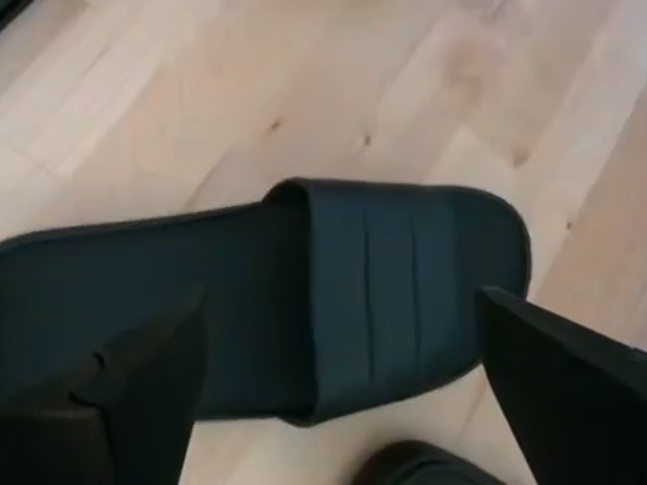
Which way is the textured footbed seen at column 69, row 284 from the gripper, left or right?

Left.

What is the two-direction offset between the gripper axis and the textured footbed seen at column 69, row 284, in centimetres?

9.5 cm left and 2.9 cm down.

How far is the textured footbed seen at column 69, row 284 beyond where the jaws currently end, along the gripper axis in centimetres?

Around 6.5 cm.

